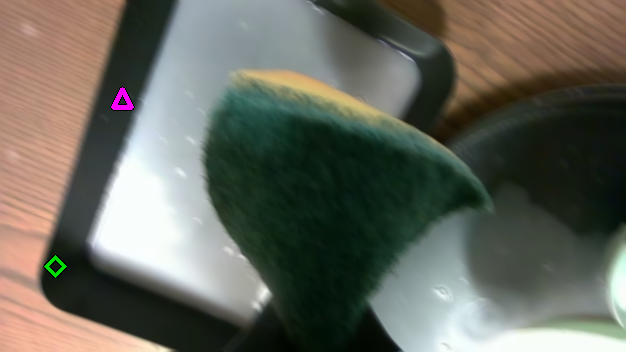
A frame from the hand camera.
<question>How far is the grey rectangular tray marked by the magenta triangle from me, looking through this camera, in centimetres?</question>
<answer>20.3 centimeters</answer>
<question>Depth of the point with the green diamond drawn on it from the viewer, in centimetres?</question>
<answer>22.1 centimeters</answer>
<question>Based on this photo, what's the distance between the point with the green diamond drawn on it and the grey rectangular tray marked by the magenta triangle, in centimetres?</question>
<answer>12.9 centimeters</answer>
